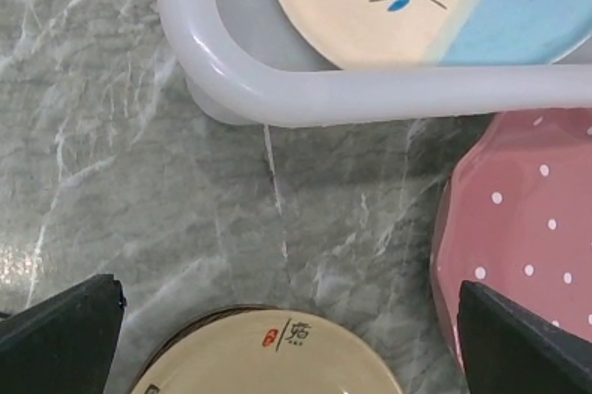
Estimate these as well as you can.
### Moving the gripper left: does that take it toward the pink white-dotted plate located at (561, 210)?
no

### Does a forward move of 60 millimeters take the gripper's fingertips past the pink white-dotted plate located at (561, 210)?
no

